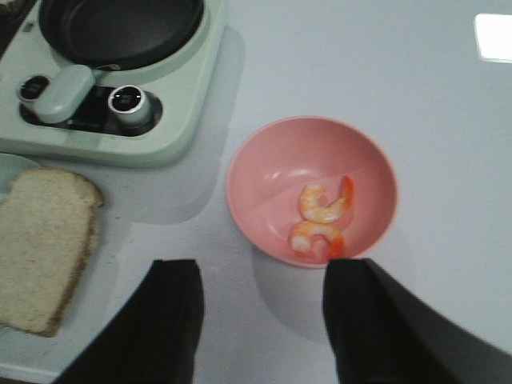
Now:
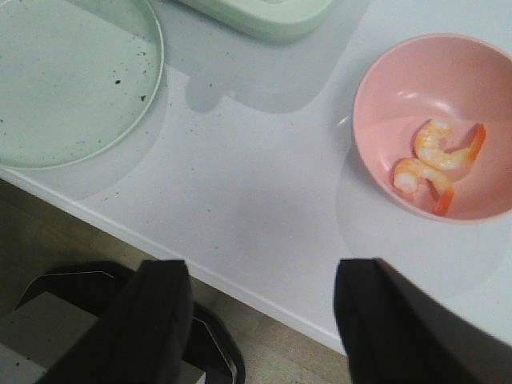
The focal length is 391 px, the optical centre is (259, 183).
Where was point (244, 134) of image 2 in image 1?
[157, 250]
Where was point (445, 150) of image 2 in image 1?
[326, 206]
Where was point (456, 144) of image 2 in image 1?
[334, 197]
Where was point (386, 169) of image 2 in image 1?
[283, 239]
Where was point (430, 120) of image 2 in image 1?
[305, 186]
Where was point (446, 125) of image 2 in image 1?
[318, 185]
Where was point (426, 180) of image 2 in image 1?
[320, 235]
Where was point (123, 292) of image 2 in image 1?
on the gripper
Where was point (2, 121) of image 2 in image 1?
out of view
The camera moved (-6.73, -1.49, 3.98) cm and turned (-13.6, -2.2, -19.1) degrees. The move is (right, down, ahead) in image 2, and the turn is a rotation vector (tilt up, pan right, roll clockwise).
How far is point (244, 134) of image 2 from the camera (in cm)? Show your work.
Match in image 1: (157, 250)
Lens distortion: small
Corrected for the turn = (157, 250) rotated by (13.6, 2.2, 19.1) degrees = (172, 124)
Shift in x = 172 - 244 = -72 px
Pixels from centre = 172 - 259 = -87 px
Depth = (focal length · move right - pixels from centre · move ahead) / shift = (391 · (-6.73) - (-87) · 3.98) / (-72) = (-2631.43 - (-346.26)) / (-72) = -2285.17 / (-72) = 31.7 cm
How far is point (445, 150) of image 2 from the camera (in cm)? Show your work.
Match in image 1: (326, 206)
Lens distortion: small
Corrected for the turn = (326, 206) rotated by (13.6, 2.2, 19.1) degrees = (346, 138)
Shift in x = 346 - 445 = -99 px
Pixels from centre = 346 - 259 = 87 px
Depth = (focal length · move right - pixels from centre · move ahead) / shift = (391 · (-6.73) - 87 · 3.98) / (-99) = (-2631.43 - 346.26) / (-99) = -2977.69 / (-99) = 30.1 cm
